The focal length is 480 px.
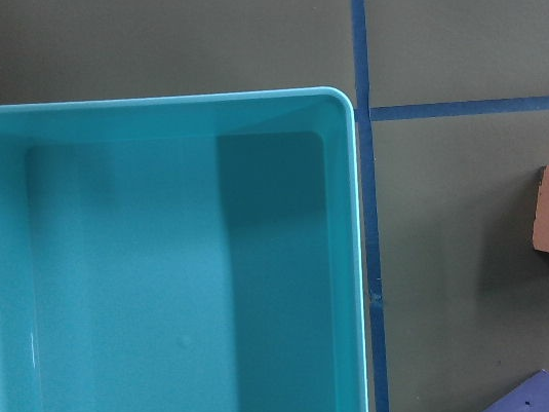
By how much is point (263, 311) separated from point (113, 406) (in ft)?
0.437

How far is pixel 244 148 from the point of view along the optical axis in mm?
351

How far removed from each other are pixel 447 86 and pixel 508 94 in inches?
1.75

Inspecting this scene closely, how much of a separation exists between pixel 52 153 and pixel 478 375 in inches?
13.99

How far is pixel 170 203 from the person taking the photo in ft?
1.167

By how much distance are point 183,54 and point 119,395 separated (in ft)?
0.842

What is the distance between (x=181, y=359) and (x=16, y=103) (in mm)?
225

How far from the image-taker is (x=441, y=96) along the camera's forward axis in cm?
34.3

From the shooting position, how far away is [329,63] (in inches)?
13.62

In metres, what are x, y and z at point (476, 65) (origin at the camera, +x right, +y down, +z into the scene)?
(0.147, -0.103, 0.340)

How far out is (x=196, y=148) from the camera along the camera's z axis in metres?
0.353

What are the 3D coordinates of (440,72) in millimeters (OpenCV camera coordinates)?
(121, -97, 342)

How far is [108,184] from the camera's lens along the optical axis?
35.8cm

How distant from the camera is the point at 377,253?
0.351 m

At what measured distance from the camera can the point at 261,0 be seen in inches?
13.66

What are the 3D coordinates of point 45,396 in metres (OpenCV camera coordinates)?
(-0.171, 0.142, 0.367)

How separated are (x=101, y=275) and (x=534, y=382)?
327 mm

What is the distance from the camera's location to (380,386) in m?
0.355
